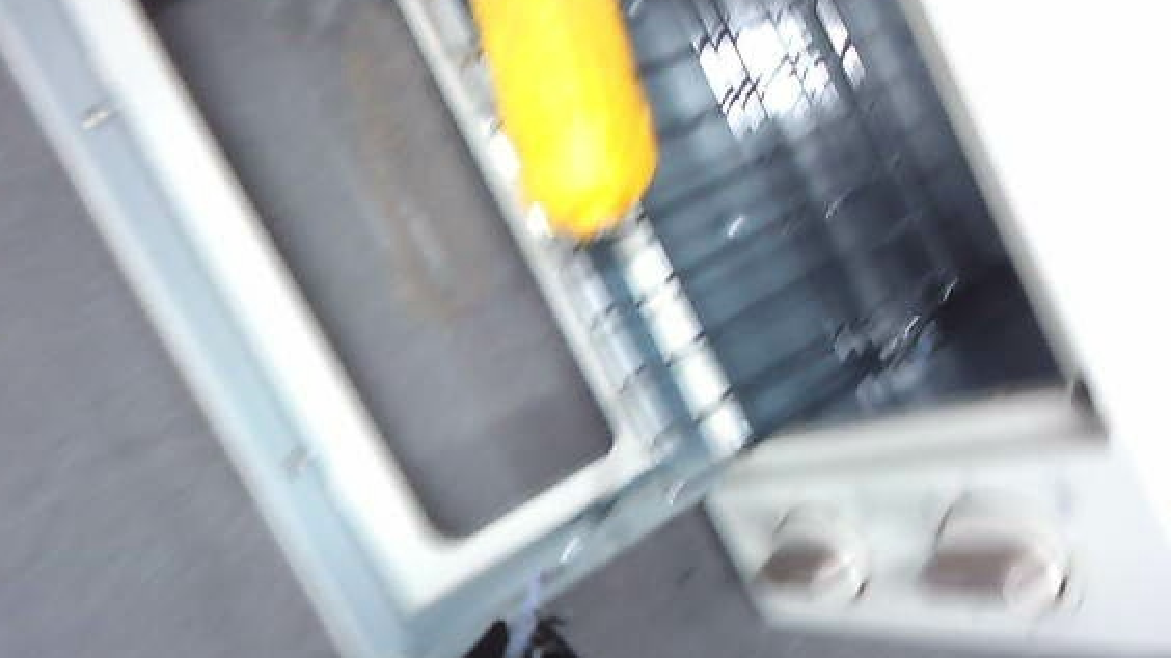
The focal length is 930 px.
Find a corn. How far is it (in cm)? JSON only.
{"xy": [574, 108], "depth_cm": 27.0}
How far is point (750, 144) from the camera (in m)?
0.410
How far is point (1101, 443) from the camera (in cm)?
23.0
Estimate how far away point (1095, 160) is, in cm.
22.0
